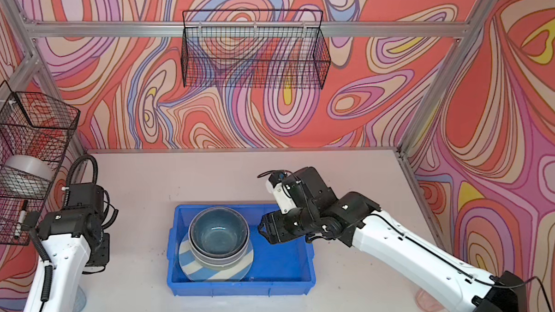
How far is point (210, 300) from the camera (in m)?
0.884
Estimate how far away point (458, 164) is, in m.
0.993
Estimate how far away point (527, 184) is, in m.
0.763
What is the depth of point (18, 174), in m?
0.710
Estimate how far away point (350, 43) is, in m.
0.997
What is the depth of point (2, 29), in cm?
85.3
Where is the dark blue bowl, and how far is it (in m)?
(219, 238), 0.889 m
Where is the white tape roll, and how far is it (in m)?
(19, 175), 0.710 m
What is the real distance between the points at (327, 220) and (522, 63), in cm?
65.3
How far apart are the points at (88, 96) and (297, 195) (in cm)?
80.8
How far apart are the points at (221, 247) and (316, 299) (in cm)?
28.6
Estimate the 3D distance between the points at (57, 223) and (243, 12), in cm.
73.0
